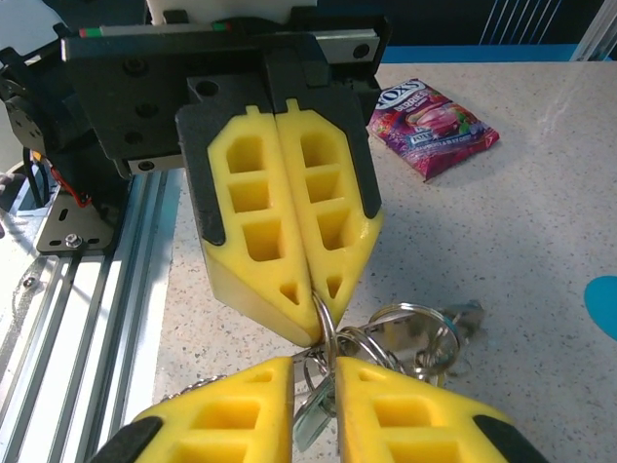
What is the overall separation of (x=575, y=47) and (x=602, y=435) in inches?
27.25

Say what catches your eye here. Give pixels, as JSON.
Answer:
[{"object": "keys", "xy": [310, 414]}]

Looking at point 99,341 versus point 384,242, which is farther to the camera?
point 384,242

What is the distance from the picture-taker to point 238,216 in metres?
0.10

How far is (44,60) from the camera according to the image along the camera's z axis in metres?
0.29

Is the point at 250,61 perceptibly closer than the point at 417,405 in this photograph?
No

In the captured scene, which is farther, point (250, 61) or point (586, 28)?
point (586, 28)

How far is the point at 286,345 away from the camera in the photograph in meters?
0.32

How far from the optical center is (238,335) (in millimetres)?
319

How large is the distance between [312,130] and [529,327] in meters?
0.32

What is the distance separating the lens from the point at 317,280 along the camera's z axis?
0.337ft

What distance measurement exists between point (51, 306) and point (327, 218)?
32.4 cm

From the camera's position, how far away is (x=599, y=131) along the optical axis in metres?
0.52

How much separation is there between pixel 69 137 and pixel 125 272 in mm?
127

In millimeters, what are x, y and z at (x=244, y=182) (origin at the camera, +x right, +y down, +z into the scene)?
(-17, -13, 101)

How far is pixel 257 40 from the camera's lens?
11.8 centimetres

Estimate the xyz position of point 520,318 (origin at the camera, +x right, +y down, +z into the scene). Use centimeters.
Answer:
(19.0, 7.8, 33.9)

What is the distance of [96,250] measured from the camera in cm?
36.1
